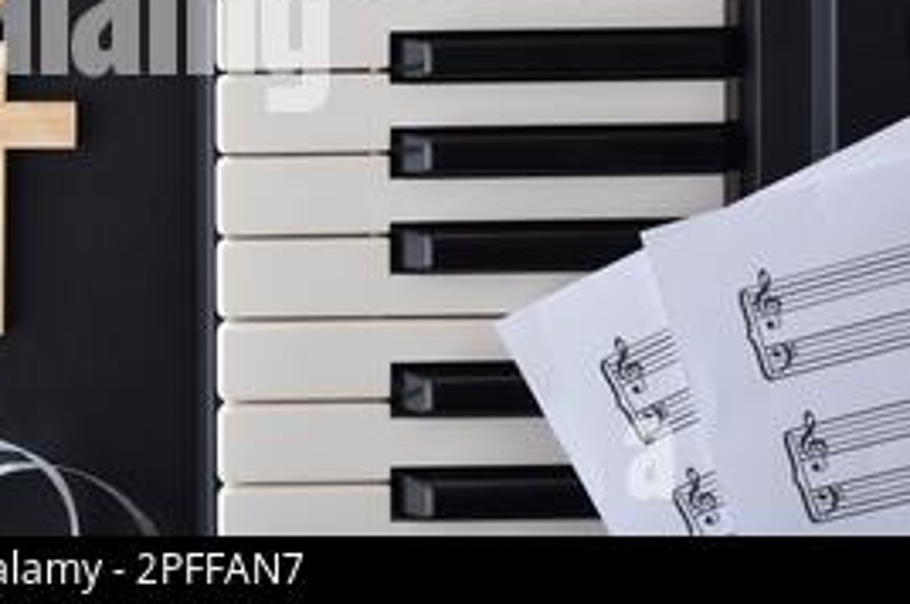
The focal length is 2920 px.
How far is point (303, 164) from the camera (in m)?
0.820
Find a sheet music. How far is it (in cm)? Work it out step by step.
Pixel: (623, 402)
Endpoints: (568, 290), (684, 534)
Span in pixels = √((684 − 568)² + (534 − 290)²) = 270 px
Real span ≈ 7.5 cm
Distance = focal length × real span / span in pixels = 2920 × 7.5 / 270 = 81.1 cm
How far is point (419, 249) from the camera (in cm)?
81.7
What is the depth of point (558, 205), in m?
0.821
